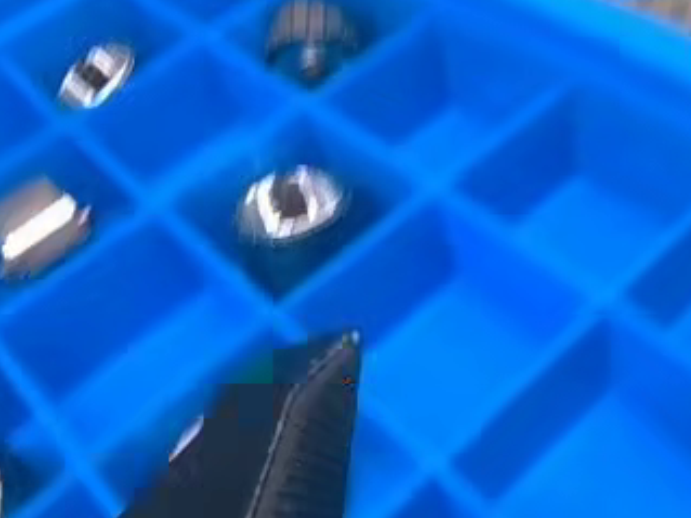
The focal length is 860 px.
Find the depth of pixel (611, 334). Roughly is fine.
~18 cm
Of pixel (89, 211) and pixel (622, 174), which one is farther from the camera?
pixel (89, 211)
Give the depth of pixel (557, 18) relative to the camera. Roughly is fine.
~22 cm
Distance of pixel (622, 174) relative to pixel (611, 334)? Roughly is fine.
~6 cm
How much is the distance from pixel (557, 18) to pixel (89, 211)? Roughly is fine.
~14 cm
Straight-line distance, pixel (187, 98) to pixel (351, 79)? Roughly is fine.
~6 cm
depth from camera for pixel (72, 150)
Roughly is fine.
~27 cm
